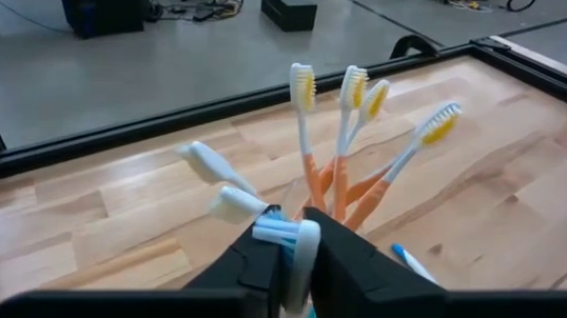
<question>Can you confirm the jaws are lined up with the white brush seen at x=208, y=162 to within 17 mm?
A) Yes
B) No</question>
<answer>B) No</answer>
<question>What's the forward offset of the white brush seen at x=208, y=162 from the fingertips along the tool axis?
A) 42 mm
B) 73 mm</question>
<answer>B) 73 mm</answer>
